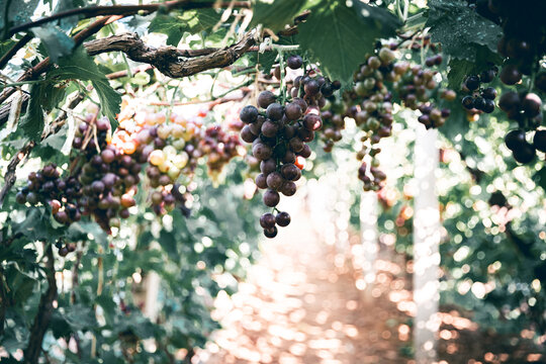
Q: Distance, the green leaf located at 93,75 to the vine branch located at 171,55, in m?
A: 0.1
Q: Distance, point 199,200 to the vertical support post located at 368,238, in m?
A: 1.9
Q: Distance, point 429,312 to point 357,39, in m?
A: 2.2
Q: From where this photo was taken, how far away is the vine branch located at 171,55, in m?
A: 0.7
